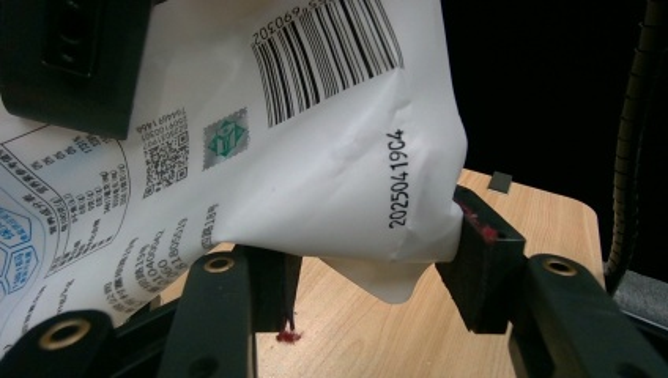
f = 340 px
Pick the farther one: the surface at (125, 155) or the surface at (336, 311).
[A] the surface at (336, 311)
[B] the surface at (125, 155)
-> A
Depth to the surface at (632, 229), please.
[A] 9.6 inches
[B] 19.9 inches
-> A
Please report the distance between the lens and the surface at (279, 348).
[A] 13.2 inches
[B] 7.8 inches
[C] 4.7 inches
-> B
Say how much deeper the surface at (309, 270) sits than the surface at (30, 237).
[A] 1.6 inches
[B] 3.2 inches
[C] 6.4 inches
-> C
Could you work out the distance between the surface at (336, 311) and the surface at (632, 229)?
[A] 15.5 inches
[B] 8.7 inches
-> B
Give the depth of the surface at (503, 265) relative to the camera.
[A] 2.8 inches
[B] 1.6 inches
-> A
